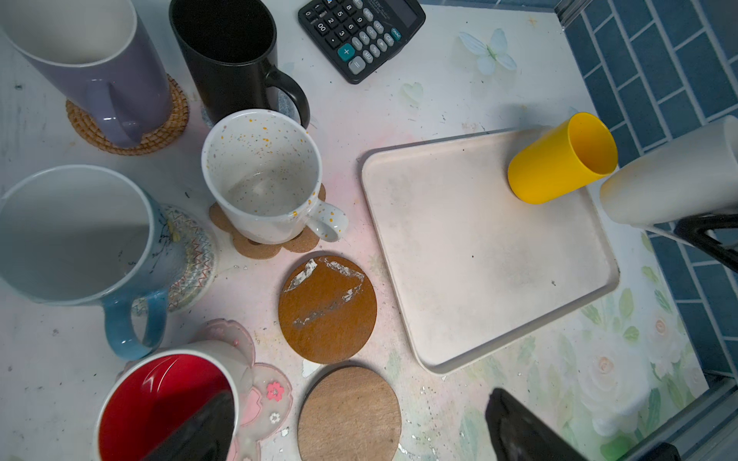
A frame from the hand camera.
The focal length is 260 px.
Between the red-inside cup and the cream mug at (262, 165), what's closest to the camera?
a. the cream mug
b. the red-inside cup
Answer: b
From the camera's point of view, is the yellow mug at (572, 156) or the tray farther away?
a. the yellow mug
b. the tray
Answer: b
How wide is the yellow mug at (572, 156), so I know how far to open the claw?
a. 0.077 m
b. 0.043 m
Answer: a
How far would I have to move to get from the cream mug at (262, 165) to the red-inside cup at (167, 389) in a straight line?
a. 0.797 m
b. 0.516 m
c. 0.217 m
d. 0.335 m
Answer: c
